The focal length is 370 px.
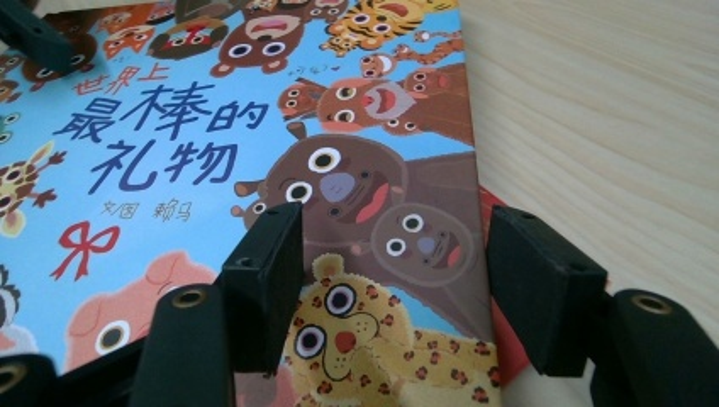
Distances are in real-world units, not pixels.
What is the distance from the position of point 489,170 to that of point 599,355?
0.321 feet

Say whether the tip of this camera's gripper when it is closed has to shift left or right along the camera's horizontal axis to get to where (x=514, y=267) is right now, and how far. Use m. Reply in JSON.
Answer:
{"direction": "right", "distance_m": 0.027}

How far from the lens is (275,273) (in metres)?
0.074

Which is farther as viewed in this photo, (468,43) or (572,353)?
(468,43)

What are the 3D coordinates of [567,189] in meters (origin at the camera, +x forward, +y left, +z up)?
(0.142, -0.081, 0.006)

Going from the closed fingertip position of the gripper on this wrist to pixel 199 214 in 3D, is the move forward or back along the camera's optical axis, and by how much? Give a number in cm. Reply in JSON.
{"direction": "forward", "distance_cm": 2.4}

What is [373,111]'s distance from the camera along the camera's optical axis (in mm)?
161

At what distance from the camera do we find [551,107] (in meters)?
0.167

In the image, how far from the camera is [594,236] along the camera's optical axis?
0.130 meters

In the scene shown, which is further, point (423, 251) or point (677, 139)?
point (677, 139)

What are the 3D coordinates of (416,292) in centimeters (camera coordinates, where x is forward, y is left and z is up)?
(9.6, -1.5, -2.3)

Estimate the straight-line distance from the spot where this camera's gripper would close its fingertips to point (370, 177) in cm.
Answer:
2.7

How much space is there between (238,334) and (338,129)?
0.104 m

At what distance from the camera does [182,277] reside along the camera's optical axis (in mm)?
116

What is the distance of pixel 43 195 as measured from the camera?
16.3 centimetres

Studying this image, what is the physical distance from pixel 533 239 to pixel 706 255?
0.293ft

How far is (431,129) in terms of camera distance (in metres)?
0.144

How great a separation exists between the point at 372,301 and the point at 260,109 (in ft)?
0.377

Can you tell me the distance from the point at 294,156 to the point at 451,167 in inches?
2.48

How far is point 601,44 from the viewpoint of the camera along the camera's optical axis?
0.185 metres

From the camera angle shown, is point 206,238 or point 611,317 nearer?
point 611,317

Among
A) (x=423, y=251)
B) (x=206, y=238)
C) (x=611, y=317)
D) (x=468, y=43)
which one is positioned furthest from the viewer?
(x=468, y=43)

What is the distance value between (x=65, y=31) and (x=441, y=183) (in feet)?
0.898

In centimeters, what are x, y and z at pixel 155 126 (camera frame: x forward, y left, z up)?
(17.7, 9.8, 3.8)

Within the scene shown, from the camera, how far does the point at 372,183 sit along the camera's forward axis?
12.9cm

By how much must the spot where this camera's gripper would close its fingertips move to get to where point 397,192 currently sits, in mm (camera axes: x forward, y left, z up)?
(11, -4, 12)

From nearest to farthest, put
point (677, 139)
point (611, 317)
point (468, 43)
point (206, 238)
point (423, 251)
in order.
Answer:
point (611, 317), point (423, 251), point (206, 238), point (677, 139), point (468, 43)
